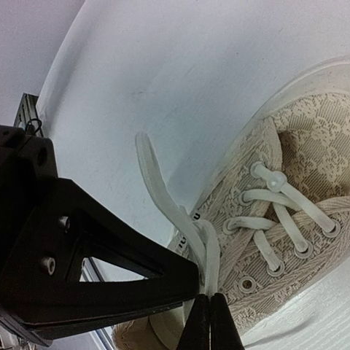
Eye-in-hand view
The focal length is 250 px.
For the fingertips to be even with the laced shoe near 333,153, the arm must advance 0.048 metres.
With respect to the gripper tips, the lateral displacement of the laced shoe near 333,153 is 0.060 metres to the right.
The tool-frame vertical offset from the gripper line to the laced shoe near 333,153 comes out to 0.046 metres up.
